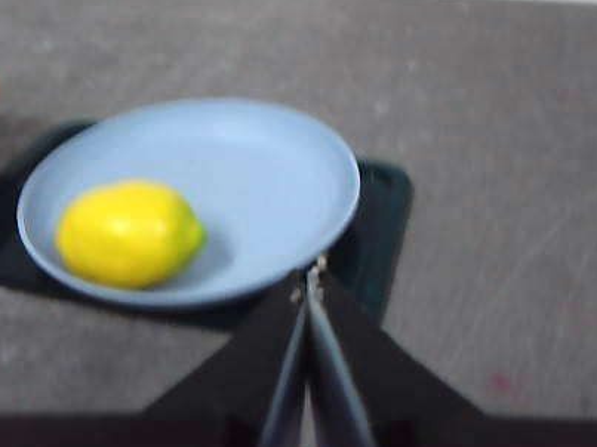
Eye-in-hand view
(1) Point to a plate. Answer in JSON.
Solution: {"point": [268, 176]}
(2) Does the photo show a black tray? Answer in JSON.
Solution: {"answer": true}
